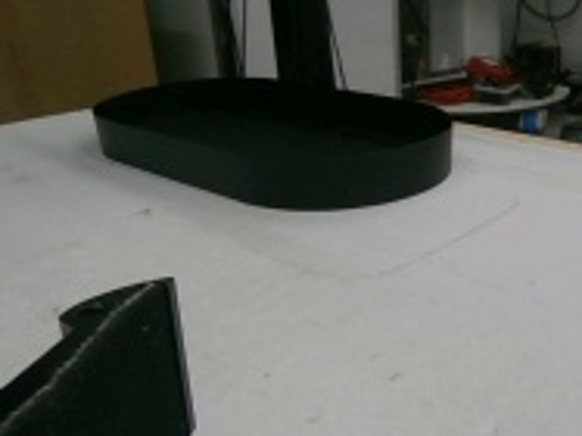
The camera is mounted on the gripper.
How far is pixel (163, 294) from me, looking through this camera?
9 centimeters
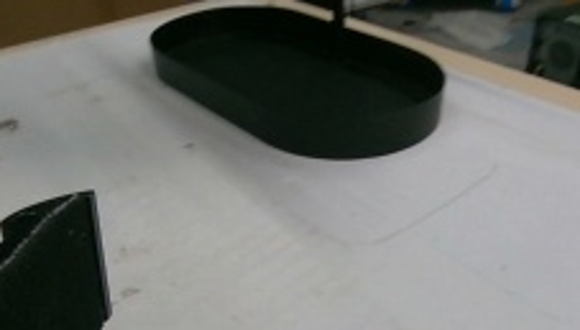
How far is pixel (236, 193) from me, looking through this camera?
34 centimeters
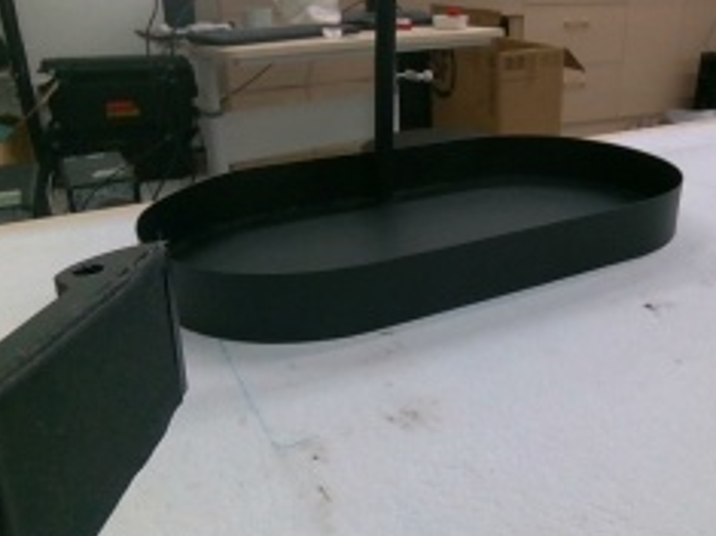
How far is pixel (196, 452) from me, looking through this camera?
21 centimeters
